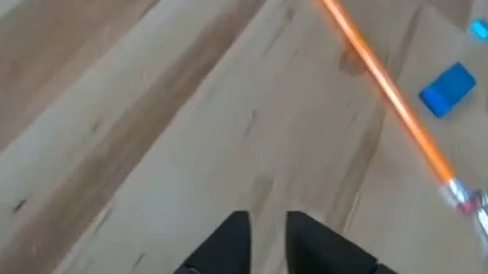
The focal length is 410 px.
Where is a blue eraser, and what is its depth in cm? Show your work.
Position in the image: (445, 92)
Endpoints: (438, 78), (458, 101)
Apparent span = √((458 - 438)² + (101 - 78)²) = 30 px
Actual span ≈ 2.0 cm
Depth = focal length · actual span / apparent span = 410 · 2.0 / 30 = 27.3 cm
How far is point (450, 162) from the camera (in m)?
0.26
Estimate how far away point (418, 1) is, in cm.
31.2
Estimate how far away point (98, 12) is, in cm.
20.5
